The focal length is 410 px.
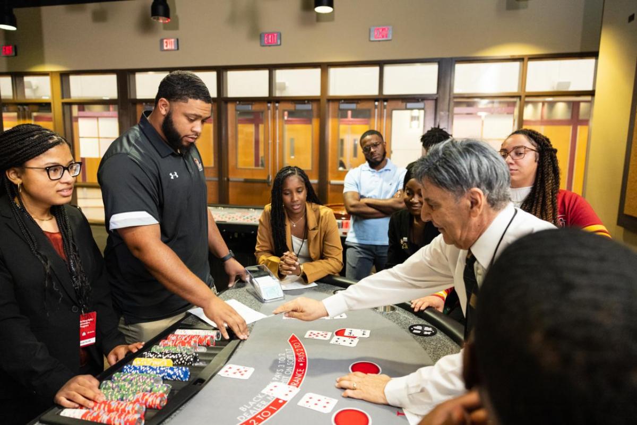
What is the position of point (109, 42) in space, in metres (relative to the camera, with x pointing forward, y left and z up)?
(6.27, 3.20, 2.59)

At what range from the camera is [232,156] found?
6.30 meters

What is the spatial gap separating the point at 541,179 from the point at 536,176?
0.02 metres

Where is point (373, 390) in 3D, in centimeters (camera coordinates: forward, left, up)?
(113, -15, -49)

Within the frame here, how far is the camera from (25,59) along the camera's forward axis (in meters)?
6.60

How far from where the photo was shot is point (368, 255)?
11.7 ft

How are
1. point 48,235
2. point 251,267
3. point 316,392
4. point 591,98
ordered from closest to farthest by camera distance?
1. point 316,392
2. point 48,235
3. point 251,267
4. point 591,98

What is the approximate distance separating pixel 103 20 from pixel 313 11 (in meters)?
3.29

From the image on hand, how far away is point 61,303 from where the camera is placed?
148 cm

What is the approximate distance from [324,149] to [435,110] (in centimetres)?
160

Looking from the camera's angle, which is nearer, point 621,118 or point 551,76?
point 621,118

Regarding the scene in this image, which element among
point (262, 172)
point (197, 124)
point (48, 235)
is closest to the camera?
point (48, 235)

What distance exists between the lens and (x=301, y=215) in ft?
8.47

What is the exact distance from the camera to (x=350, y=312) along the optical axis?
69.7 inches

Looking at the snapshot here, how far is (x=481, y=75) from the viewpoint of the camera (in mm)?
5336

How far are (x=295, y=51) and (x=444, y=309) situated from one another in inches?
184

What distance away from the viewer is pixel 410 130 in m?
5.67

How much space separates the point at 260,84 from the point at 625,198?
15.2 ft

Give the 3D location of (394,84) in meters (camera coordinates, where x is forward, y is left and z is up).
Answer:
(5.60, -1.03, 1.74)

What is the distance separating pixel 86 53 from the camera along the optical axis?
6387mm

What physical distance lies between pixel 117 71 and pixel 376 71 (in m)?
3.93

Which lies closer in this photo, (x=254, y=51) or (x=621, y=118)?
(x=621, y=118)

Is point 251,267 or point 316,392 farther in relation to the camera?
point 251,267
